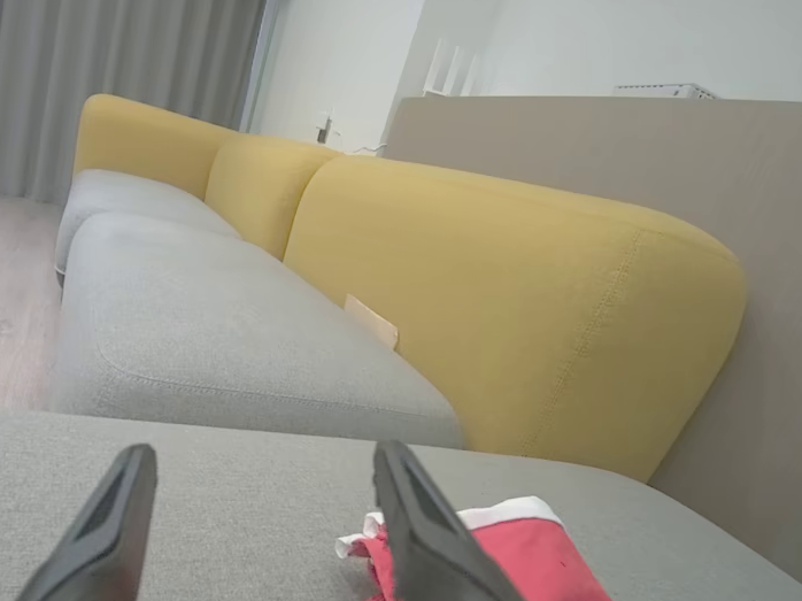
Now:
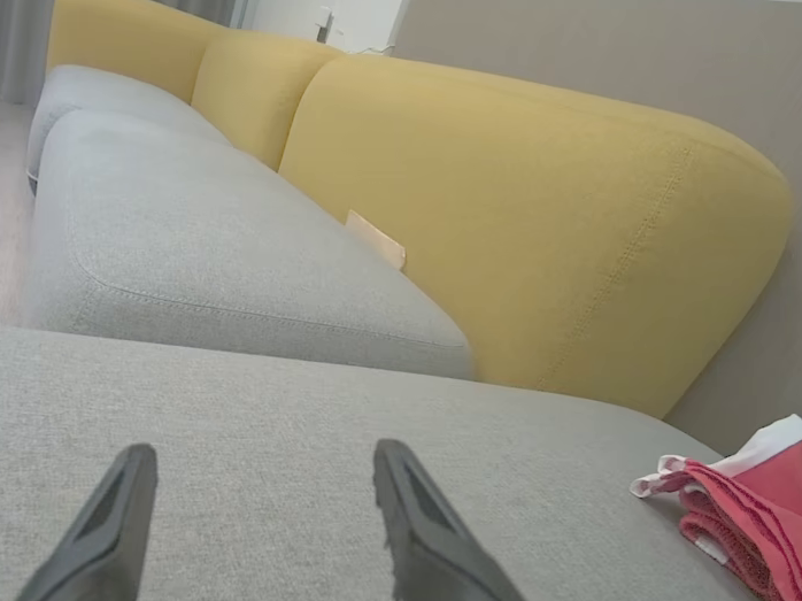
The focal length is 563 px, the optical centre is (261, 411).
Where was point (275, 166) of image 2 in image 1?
[280, 256]
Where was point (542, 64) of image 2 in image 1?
[517, 160]
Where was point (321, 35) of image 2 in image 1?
[320, 136]
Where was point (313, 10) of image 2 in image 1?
[313, 115]
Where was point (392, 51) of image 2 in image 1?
[384, 150]
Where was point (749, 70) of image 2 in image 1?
[698, 161]
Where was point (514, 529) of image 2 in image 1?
hidden
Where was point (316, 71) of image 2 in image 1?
[315, 171]
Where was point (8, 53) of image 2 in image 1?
[39, 158]
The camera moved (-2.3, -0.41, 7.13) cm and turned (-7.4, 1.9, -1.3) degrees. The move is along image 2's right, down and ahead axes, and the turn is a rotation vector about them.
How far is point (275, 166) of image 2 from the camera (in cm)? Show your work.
In image 1: (280, 256)
Lens distortion: small
Without the rotation = (280, 256) rotated by (7.4, -1.9, 1.3) degrees = (266, 175)
Disparity in x = 266 - 275 = -9 px, too small to triangulate
Depth by eye: about 163.6 cm
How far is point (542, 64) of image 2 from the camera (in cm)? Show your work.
In image 1: (517, 160)
Lens distortion: too large to triangulate
Depth by eye: about 116.7 cm
